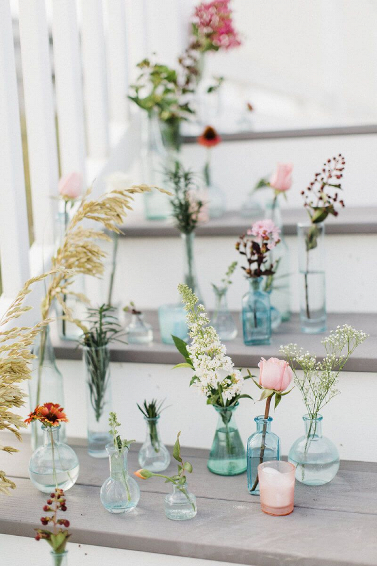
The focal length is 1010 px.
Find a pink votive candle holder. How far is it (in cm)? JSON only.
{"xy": [276, 487], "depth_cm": 122.9}
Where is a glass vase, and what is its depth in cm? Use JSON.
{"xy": [44, 382], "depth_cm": 140.4}
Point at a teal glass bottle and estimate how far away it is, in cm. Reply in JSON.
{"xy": [261, 450], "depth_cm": 127.6}
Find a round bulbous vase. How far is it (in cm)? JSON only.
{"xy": [314, 455], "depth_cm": 129.5}
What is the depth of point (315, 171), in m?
1.764
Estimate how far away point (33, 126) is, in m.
1.560
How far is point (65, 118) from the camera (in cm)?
164.4
